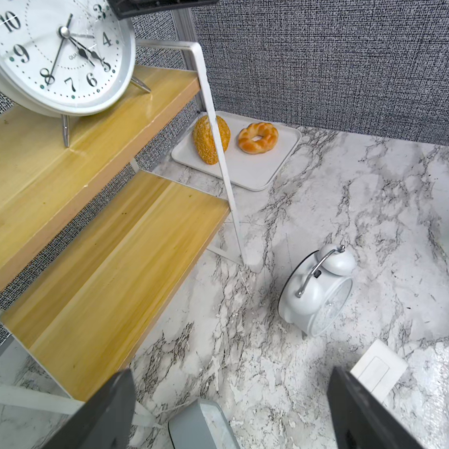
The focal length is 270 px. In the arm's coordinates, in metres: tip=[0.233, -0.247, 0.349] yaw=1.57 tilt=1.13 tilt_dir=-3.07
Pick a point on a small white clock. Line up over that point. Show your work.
Small white clock: pixel (46, 42)
Going straight down, the gripper lands at: (268, 432)
Gap right in the image ≈ -0.119 m
Gap up in the image ≈ 0.196 m
Image right, in the arm's axes = (cos(yaw), sin(yaw)) = (cos(1.57), sin(1.57)) = (0.001, 1.000)
Image up, in the arm's axes = (-sin(yaw), cos(yaw)) = (-1.000, 0.001)
Move = gap right × image right + gap up × image up = -0.119 × (0.001, 1.000) + 0.196 × (-1.000, 0.001) = (-0.196, -0.119) m
Goal = tip + move = (0.233, -0.247) + (-0.196, -0.119) = (0.037, -0.366) m
Distance to move = √((-0.196)² + (-0.119)²) = 0.229 m
Lined up before the move (within 0.02 m)? 0.229 ≥ 0.02, so no
